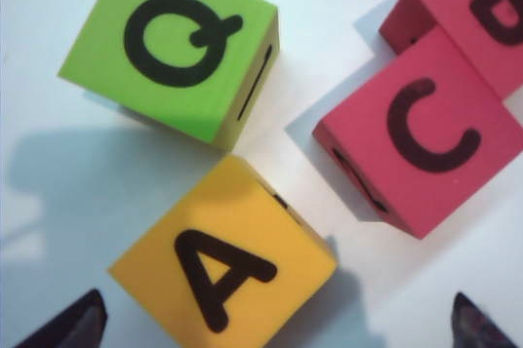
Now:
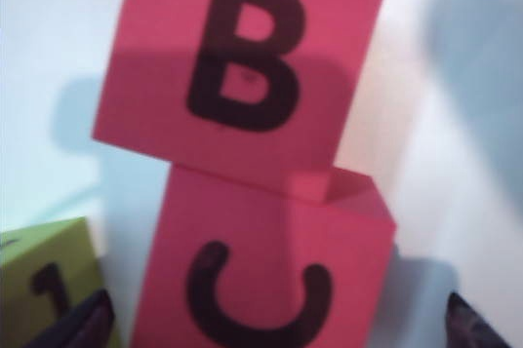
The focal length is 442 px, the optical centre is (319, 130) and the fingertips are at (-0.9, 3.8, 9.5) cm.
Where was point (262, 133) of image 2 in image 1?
[499, 43]
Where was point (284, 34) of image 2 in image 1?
out of view
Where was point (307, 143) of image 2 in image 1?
[518, 64]
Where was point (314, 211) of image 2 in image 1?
[495, 102]
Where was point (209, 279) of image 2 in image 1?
[412, 98]
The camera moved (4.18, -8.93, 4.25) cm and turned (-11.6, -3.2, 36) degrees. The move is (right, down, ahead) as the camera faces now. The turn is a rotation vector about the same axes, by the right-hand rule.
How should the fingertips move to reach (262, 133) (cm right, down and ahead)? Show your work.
Match in image 1: (499, 43)
Lens distortion: small
With the camera's turn undone = (499, 43) rotated by (11.6, 3.2, -36) degrees = (419, -163)
Parallax in y = -163 - 133 = -296 px
Pixels from centre = -163 - 130 = -293 px
Depth = (focal length * move down - pixels from centre * move ahead) / parallax = (442 * (-8.93) - (-293) * 4.25) / (-296) = (-3947.06 - (-1245.25)) / (-296) = -2701.81 / (-296) = 9.1 cm
Right of the camera = (x - centre x) * depth / focal length = (262 - 319) * 9.1 / 442 = -1.2 cm
Down from the camera = (y - centre y) * depth / focal length = (133 - 130) * 9.1 / 442 = 0.1 cm
From the fingertips = (right, down, depth) - fingertips = (-1.2, 0.1, 9.1) - (-0.9, 3.8, 9.5) = (-0.3, -3.7, -0.4) cm
Between the fingers? no
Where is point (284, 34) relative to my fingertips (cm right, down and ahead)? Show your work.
Match in image 1: out of view, so can't triangulate
Depth: about 9.1 cm
Right of the camera = (x - centre x) * depth / focal length = (284 - 319) * 9.1 / 442 = -0.7 cm
Down from the camera = (y - centre y) * depth / focal length = (34 - 130) * 9.1 / 442 = -2.0 cm
From the fingertips = (right, down, depth) - fingertips = (-0.7, -2.0, 9.1) - (-0.9, 3.8, 9.5) = (0.2, -5.8, -0.4) cm
Between the fingers? no
